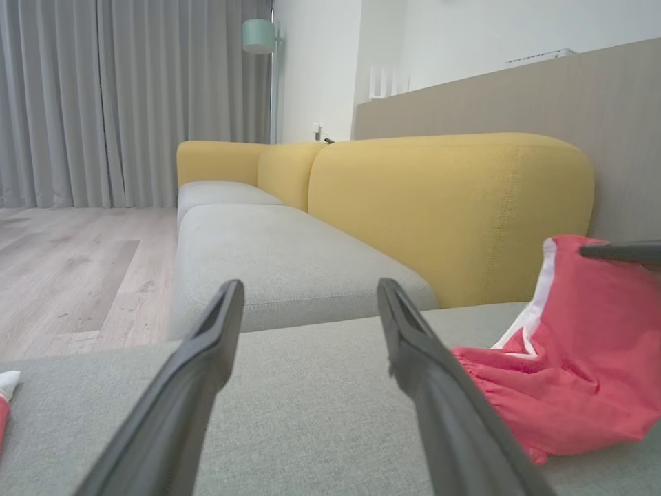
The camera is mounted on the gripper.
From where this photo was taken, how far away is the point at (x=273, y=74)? Close to 3.51 m.
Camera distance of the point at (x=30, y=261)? I'd say 1.60 m.
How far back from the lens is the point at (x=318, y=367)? Estimated at 0.35 m.
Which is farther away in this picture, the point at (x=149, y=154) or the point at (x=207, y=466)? I'd go with the point at (x=149, y=154).
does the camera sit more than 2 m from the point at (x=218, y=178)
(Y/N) Y
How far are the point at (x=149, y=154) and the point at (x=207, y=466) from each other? 3.61 m or so.
